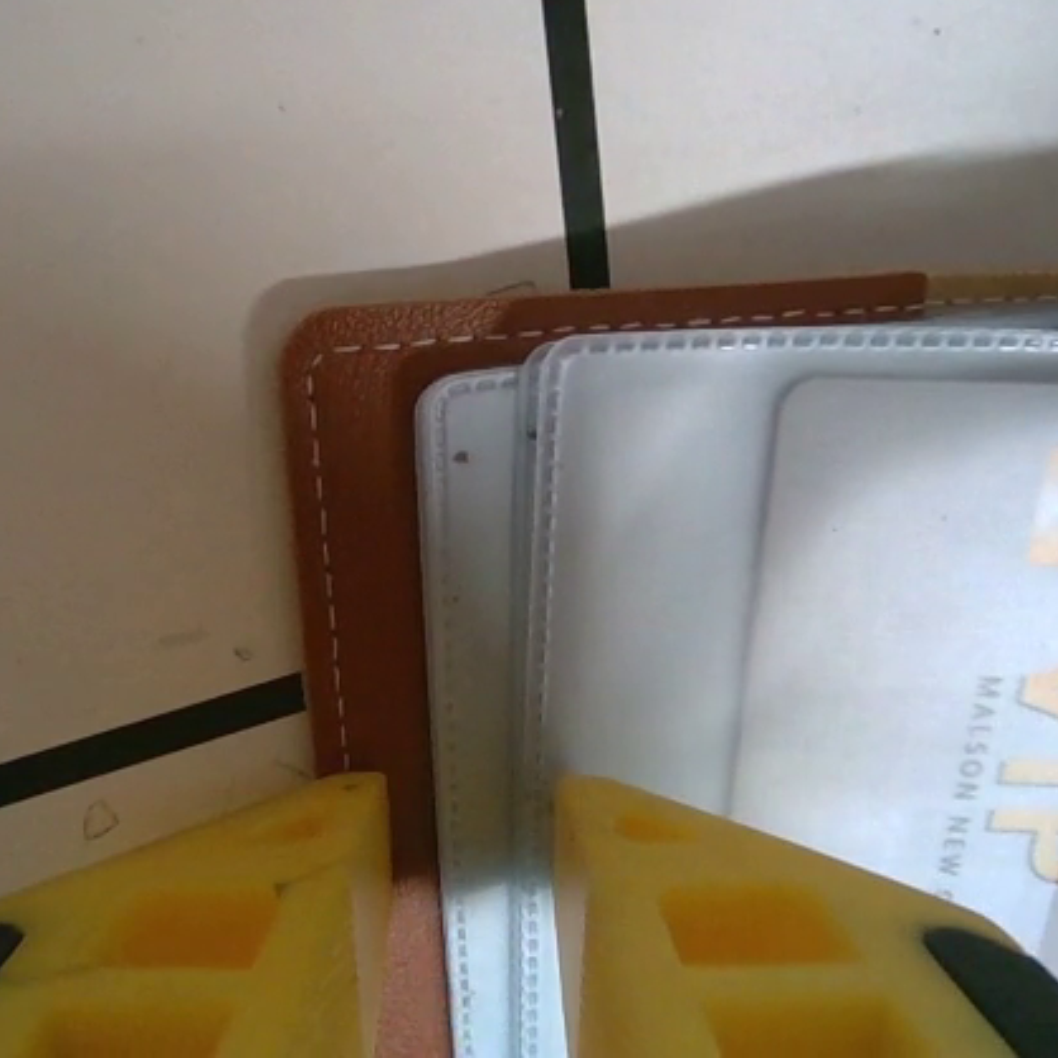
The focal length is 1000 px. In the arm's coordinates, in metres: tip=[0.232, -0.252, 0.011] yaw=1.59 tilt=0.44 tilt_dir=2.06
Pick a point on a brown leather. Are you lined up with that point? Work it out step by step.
Brown leather: at (360, 363)
Where the gripper would land: (468, 821)
Error right in the picture: about -0.009 m
Error up in the picture: about 0.043 m
Picture right, in the arm's axes = (cos(yaw), sin(yaw)) = (cos(1.59), sin(1.59)) = (-0.019, 1.000)
Picture up, in the arm's axes = (-sin(yaw), cos(yaw)) = (-1.000, -0.019)
Move = error right * picture right + error up * picture up = -0.009 * (-0.019, 1.000) + 0.043 * (-1.000, -0.019) = (-0.043, -0.010) m
New position = tip + move = (0.232, -0.252) + (-0.043, -0.010) = (0.189, -0.262) m
Length of the move = sqrt((-0.043)^2 + (-0.010)^2) = 0.044 m
Lined up (within 0.02 m)? 0.044 >= 0.02, so no
